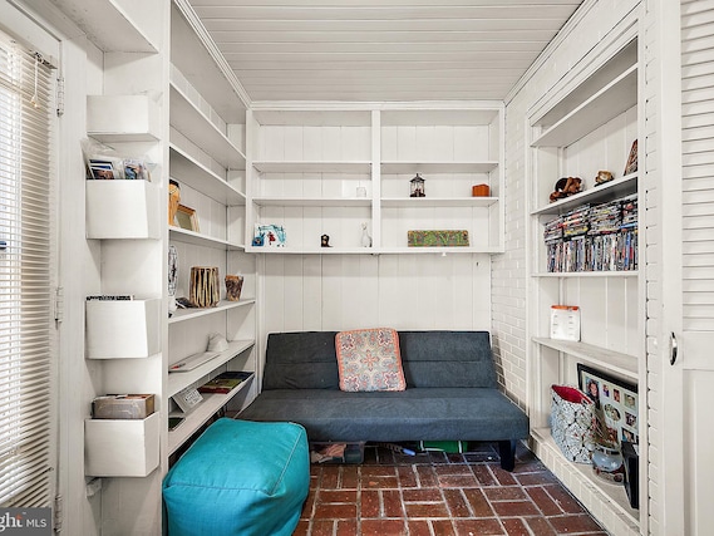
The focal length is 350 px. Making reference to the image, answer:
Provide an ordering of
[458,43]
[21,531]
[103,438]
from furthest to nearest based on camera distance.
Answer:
[458,43]
[103,438]
[21,531]

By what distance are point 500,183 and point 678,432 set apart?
190cm

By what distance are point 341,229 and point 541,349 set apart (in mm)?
1719

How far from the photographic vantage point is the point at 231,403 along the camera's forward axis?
2818mm

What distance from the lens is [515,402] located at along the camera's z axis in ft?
8.13

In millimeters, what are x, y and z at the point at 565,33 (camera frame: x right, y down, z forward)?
(1120, -1260, 1861)

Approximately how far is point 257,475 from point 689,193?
2013mm

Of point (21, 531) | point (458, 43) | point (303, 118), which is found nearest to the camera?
point (21, 531)

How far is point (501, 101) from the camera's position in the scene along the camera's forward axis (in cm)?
265

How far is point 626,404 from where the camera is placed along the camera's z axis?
1.81 meters

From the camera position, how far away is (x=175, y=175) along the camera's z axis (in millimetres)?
2073

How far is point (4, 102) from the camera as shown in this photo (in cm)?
114

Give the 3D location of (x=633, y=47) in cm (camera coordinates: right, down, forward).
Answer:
(121, -97, 151)

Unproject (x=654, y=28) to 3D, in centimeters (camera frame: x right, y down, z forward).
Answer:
(112, -90, 130)

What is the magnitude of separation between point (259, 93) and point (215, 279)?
54.7 inches

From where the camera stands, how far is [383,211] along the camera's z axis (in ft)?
9.61

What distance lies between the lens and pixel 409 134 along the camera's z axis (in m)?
2.91

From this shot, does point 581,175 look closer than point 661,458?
No

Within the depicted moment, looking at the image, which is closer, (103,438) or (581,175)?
(103,438)

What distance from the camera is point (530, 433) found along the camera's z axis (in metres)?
2.24

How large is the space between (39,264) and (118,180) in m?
0.40

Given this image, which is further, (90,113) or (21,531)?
(90,113)

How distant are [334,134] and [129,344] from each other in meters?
2.20
